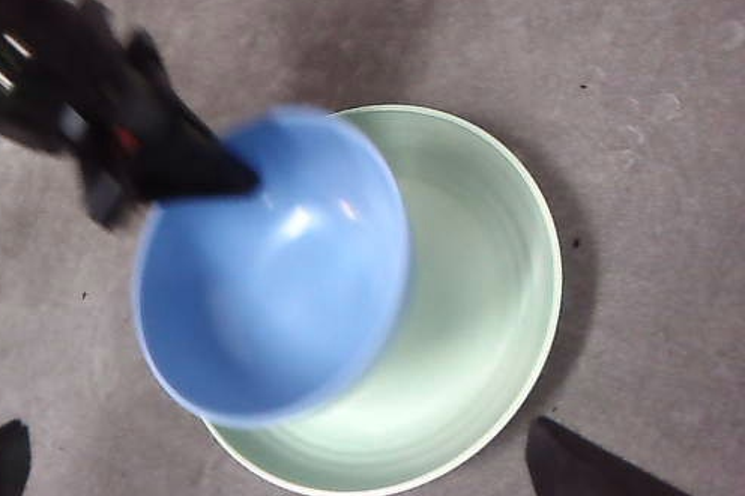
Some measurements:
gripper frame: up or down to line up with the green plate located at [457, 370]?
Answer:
down
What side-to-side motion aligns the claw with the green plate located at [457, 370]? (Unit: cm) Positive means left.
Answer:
-8.4
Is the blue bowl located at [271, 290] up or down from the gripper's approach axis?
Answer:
down
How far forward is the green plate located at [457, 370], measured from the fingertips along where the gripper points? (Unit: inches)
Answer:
6.9
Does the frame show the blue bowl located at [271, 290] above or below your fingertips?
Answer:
above
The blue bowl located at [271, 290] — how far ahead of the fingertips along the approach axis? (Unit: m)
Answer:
0.217
